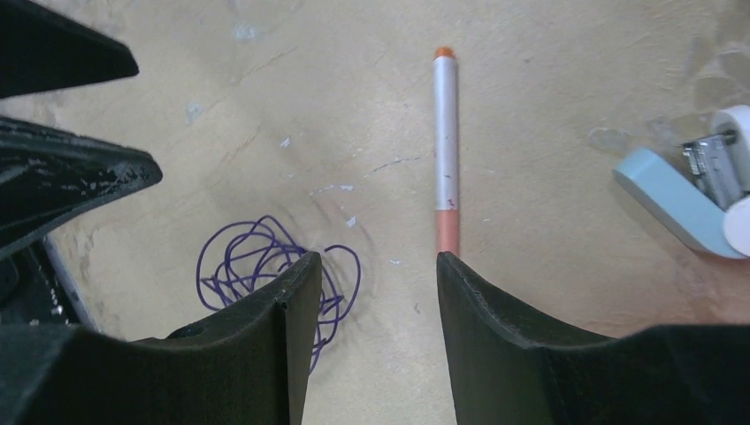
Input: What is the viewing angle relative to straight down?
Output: 19 deg
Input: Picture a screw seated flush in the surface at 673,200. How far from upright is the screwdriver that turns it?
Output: 9 deg
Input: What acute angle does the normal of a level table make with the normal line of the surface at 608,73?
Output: 0 deg
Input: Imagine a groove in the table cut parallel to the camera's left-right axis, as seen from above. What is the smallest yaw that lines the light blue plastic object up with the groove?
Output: 48 deg
